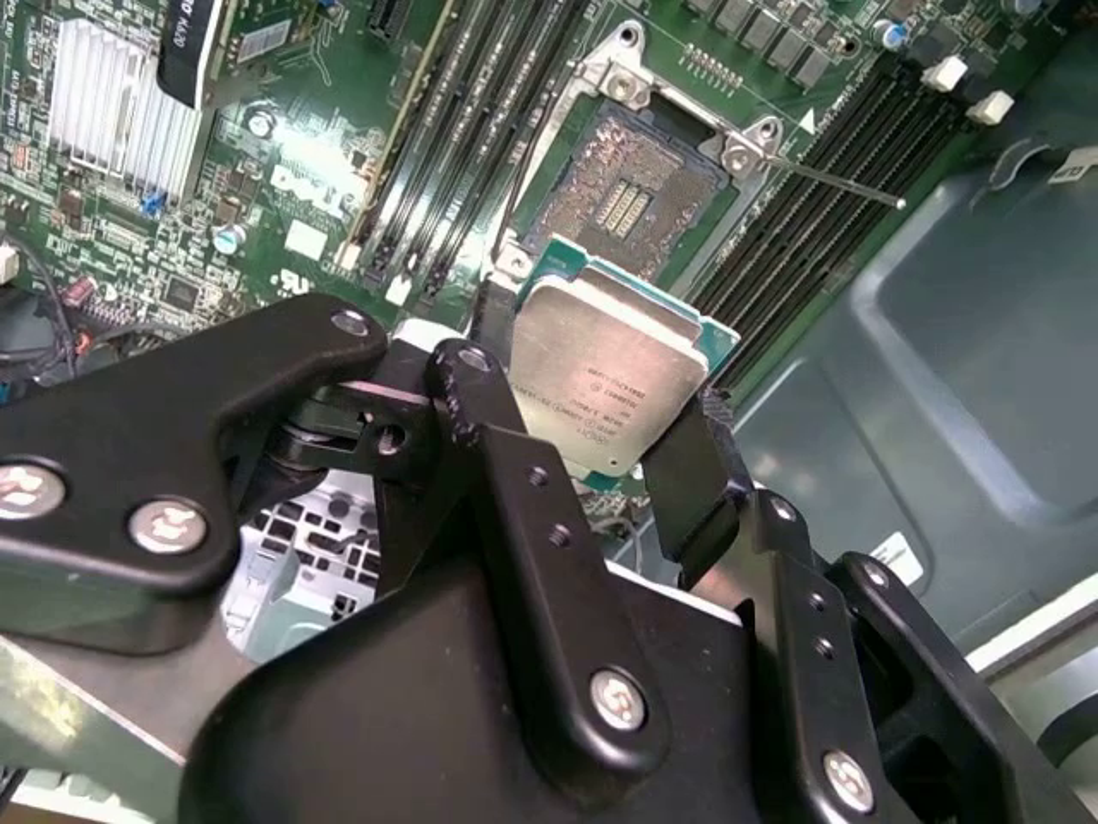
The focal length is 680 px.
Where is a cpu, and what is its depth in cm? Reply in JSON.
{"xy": [609, 381], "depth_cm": 14.6}
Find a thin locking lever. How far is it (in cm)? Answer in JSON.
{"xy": [843, 182], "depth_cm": 23.3}
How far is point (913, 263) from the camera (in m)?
0.24
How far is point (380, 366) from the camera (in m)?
0.11
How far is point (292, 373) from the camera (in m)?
0.09
